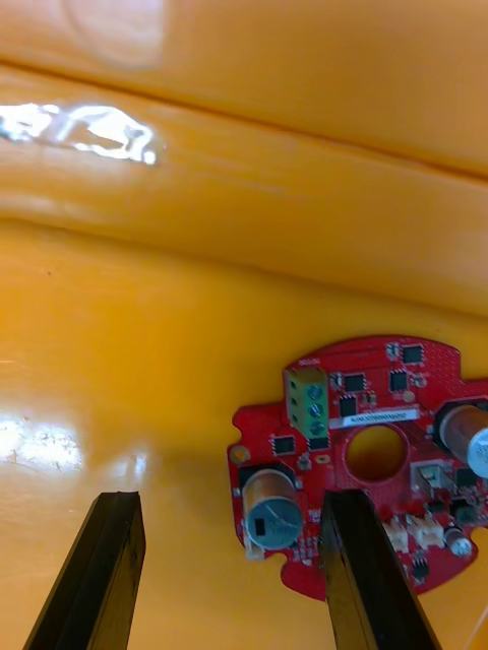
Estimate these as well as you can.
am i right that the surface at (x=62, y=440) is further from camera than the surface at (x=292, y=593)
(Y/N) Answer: N
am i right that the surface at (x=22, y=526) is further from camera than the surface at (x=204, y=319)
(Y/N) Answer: Y
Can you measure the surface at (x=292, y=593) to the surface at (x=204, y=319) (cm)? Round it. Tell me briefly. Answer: Close to 12 cm.
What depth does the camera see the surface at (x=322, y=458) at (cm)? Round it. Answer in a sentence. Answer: The camera is 12 cm from the surface at (x=322, y=458).
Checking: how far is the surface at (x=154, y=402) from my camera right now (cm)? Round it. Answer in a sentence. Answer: I'd say 12 cm.
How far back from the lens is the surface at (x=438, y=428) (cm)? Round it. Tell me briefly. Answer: Around 12 cm.
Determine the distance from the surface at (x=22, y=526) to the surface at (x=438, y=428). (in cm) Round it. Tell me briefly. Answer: Roughly 14 cm in a straight line.
